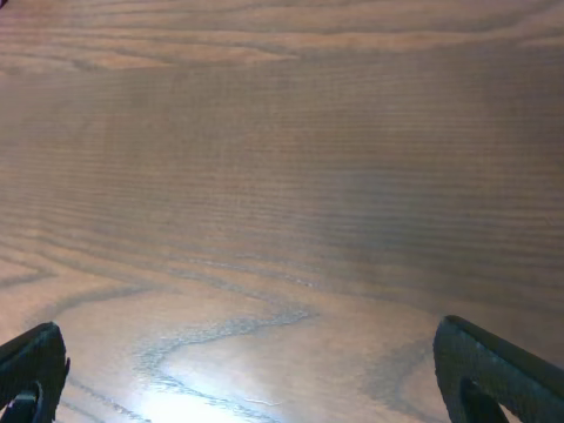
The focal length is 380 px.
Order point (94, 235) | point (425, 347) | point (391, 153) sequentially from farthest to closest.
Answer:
1. point (94, 235)
2. point (391, 153)
3. point (425, 347)

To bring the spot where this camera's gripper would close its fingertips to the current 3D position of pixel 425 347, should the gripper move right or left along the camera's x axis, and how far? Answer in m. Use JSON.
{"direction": "right", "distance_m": 0.086}

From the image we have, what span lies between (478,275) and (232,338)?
14.3 centimetres

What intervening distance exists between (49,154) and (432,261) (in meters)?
0.298

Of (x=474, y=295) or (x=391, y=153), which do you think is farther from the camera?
(x=391, y=153)

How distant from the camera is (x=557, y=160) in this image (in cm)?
22.8

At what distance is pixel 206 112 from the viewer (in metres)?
0.282

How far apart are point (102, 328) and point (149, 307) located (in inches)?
1.46

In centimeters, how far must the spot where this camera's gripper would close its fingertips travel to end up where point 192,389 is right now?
15.5

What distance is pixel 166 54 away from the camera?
306 mm

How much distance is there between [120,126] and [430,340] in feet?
0.860

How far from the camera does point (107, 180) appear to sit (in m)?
0.280

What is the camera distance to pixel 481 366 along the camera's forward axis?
0.077 metres

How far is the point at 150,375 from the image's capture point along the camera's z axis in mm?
231

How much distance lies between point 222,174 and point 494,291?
17.5cm

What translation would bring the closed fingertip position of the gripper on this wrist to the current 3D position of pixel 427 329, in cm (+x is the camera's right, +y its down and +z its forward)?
(8.7, 2.9, 11.9)

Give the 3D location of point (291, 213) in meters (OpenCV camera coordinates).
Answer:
(0.006, 0.001, 0.246)

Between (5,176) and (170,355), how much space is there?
0.713ft

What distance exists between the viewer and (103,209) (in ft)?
0.897

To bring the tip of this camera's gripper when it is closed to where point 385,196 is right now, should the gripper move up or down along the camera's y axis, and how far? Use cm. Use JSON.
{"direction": "up", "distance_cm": 4.3}

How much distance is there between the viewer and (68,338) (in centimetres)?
24.7

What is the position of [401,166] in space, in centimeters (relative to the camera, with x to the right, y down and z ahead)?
(7.2, -2.8, 24.3)

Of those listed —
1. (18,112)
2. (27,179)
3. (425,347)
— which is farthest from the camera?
(18,112)

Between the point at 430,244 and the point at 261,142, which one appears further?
the point at 261,142

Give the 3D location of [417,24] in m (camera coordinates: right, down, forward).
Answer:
(0.092, -0.128, 0.270)

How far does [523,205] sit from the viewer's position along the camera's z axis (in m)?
0.224
